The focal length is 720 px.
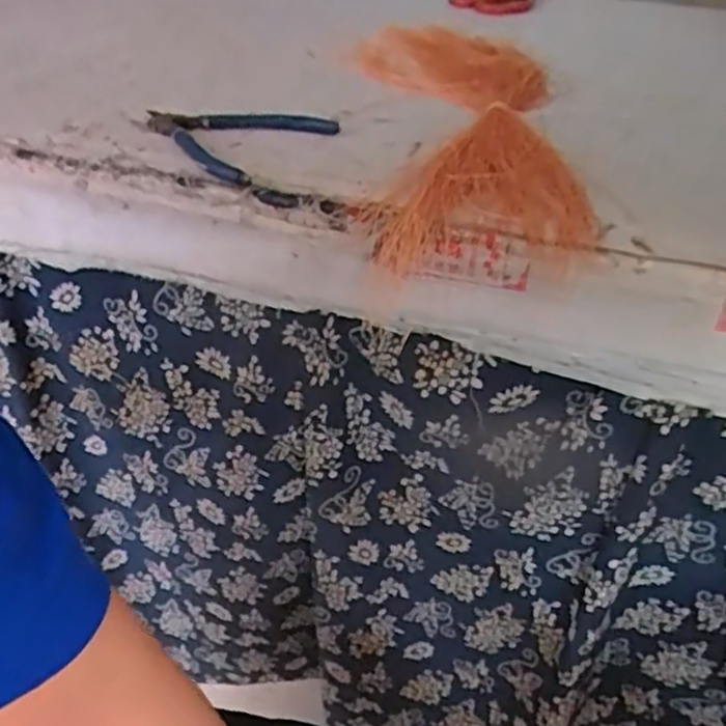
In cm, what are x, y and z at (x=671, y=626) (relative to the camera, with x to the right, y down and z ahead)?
(26.2, 22.4, 61.2)

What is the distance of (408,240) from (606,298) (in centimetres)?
12.8

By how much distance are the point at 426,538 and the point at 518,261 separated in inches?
11.66

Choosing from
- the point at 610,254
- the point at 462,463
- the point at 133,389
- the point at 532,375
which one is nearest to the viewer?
the point at 610,254

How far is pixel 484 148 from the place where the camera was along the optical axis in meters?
0.530

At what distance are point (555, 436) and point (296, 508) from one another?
0.852ft

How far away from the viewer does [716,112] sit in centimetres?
68.4

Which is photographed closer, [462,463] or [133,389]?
[462,463]

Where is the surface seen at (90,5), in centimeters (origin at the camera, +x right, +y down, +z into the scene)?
(-33.8, -44.4, 89.5)

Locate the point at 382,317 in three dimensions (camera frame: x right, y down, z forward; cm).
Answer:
(1.3, -3.2, 50.4)

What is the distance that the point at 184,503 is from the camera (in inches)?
27.77

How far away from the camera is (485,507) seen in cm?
57.7

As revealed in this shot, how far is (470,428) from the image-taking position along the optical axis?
547 millimetres

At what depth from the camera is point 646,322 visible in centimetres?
44.5

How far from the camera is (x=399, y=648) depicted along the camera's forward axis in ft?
2.393

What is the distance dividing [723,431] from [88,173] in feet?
1.557

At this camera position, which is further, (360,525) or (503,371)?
(360,525)

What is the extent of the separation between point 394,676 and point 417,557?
17.3cm

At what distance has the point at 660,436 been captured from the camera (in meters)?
0.484

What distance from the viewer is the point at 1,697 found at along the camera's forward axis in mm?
241

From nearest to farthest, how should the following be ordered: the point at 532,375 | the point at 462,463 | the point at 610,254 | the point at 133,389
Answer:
the point at 610,254
the point at 532,375
the point at 462,463
the point at 133,389

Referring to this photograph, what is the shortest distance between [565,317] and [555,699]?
38.6 centimetres

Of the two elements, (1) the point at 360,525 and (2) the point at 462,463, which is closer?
(2) the point at 462,463
